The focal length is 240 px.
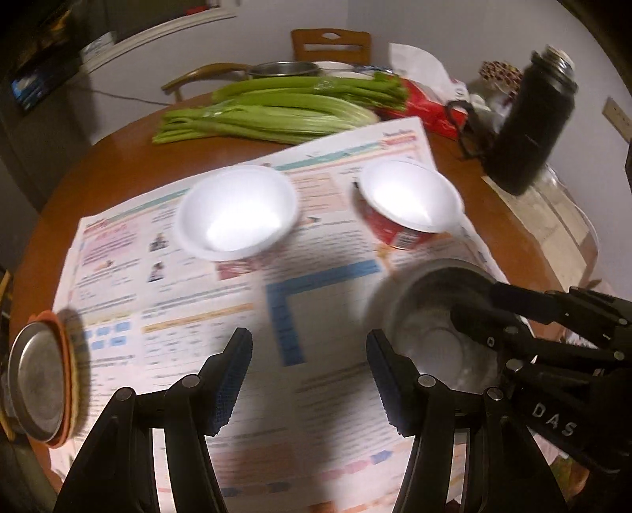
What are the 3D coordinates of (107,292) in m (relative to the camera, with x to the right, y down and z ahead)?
(-0.229, 0.025, 0.202)

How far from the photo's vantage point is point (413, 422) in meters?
0.061

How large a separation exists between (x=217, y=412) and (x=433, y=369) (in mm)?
178

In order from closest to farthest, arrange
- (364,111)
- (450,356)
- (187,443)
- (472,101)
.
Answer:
(187,443) → (450,356) → (364,111) → (472,101)

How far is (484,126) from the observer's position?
36.1 cm

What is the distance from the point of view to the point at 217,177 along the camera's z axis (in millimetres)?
209

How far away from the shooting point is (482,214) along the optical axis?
27.5cm

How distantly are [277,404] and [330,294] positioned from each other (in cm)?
10.2

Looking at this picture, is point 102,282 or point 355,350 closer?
point 355,350

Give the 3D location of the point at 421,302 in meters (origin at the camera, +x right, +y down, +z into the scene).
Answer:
(0.093, 0.028, 0.191)

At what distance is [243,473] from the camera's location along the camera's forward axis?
0.131m

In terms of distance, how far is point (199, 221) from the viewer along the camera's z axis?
20.7 cm

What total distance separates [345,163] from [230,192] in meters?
0.159

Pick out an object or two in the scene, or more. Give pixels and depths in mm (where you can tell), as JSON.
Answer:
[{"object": "black flask", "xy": [525, 122]}, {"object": "steel plate", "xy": [36, 379]}, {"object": "orange plate", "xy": [67, 368]}, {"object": "steel dish", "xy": [283, 69], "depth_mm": 444}, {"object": "newspaper", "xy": [178, 284], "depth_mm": 210}, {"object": "steel bowl", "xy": [431, 336], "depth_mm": 192}]

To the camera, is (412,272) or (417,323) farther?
(417,323)

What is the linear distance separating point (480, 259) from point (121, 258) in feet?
1.379

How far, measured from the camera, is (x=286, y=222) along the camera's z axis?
0.183 metres

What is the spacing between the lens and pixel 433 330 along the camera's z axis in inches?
7.66
